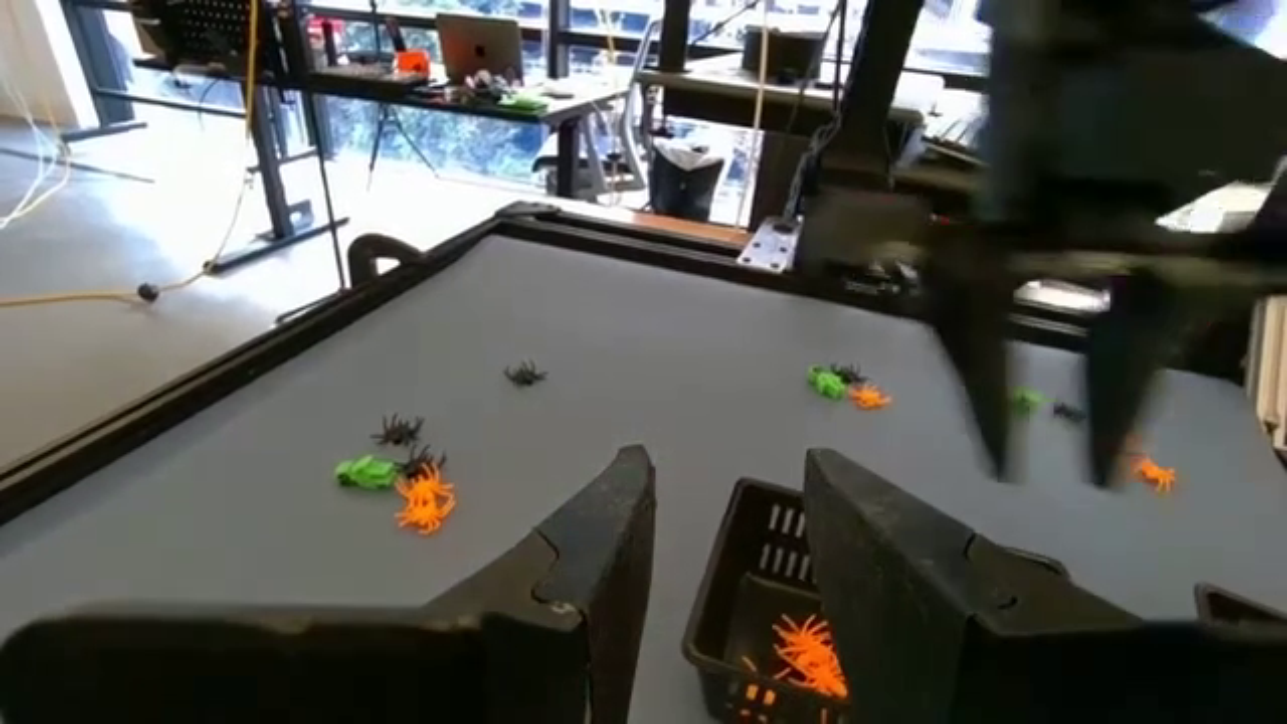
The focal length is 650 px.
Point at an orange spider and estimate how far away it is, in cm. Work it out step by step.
Pixel: (427, 493)
Edge pixels: (405, 499), (455, 499)
Span in pixels = 455 − 405 = 50 px
True span ≈ 2.8 cm
Distance = focal length × true span / span in pixels = 650 × 2.8 / 50 = 36.4 cm
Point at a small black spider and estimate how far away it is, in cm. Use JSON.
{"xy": [399, 431], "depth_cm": 42.9}
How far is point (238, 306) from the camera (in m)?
2.308
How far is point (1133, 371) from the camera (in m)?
0.227
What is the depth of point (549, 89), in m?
2.296
